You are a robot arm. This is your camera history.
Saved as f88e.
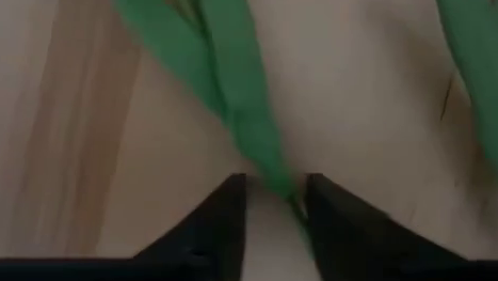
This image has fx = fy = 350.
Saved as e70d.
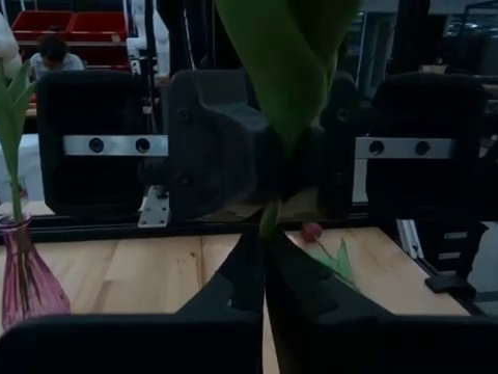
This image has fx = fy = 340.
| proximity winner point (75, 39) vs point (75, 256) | point (75, 256) |
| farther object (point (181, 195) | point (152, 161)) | point (152, 161) |
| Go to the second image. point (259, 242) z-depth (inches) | 3.8 |
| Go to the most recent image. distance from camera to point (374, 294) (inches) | 18.2 |
